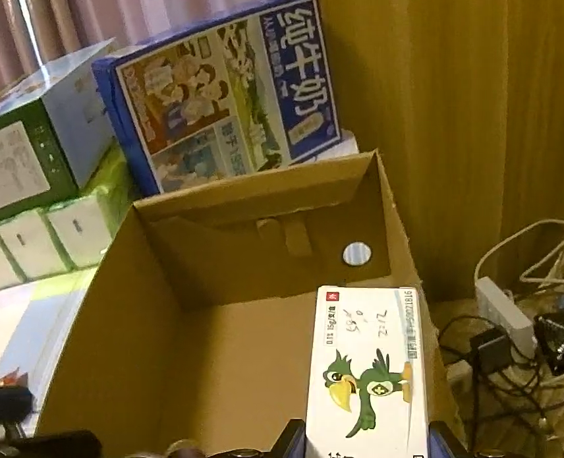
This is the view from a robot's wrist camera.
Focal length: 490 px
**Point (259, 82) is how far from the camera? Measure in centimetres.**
59.4

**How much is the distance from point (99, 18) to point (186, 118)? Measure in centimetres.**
108.6

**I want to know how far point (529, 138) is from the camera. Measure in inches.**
29.9

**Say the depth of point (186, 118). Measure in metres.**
0.556

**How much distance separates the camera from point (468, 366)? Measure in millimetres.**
708

